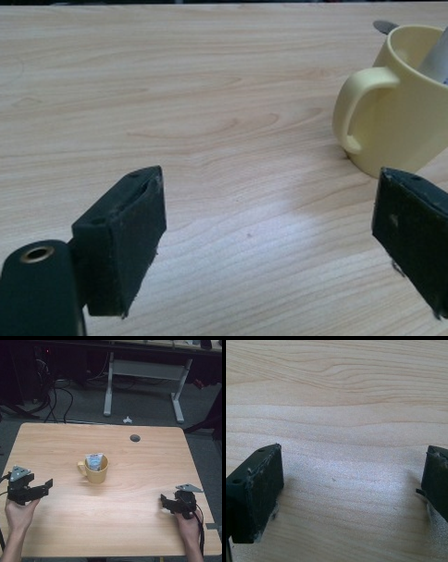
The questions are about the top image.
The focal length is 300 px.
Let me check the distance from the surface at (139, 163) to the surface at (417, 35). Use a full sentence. The distance of the surface at (139, 163) from the surface at (417, 35) is about 24.3 cm.
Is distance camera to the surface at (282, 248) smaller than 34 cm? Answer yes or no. Yes
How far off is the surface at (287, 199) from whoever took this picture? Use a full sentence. From where the picture was taken, the surface at (287, 199) is about 23.7 cm away.
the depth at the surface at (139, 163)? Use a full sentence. The surface at (139, 163) appears at a camera distance of 24.5 cm.
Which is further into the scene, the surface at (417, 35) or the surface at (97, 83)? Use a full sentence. Between the surface at (417, 35) and the surface at (97, 83), the object deeper in the scene is the surface at (97, 83).
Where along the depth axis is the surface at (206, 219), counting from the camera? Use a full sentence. The depth at the surface at (206, 219) is 22.0 cm.
